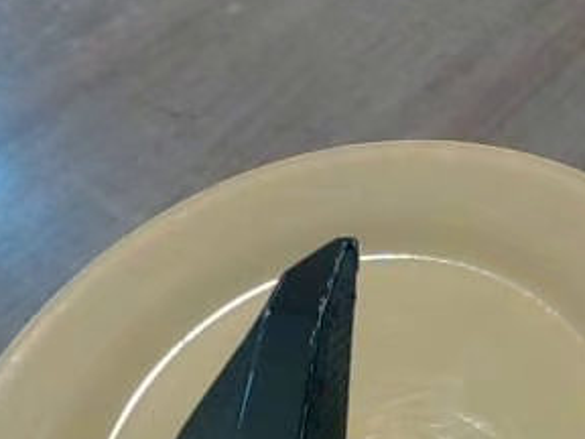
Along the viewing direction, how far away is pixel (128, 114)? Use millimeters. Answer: 352 millimeters from the camera.
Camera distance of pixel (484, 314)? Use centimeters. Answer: 22.1 centimeters.
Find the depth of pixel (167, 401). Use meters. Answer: Looks like 0.233 meters.
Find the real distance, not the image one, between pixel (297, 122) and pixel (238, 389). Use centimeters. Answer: Estimated: 24.2 centimeters.
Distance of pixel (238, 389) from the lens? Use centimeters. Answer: Approximately 8.0 centimeters.
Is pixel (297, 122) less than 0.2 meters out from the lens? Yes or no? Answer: no
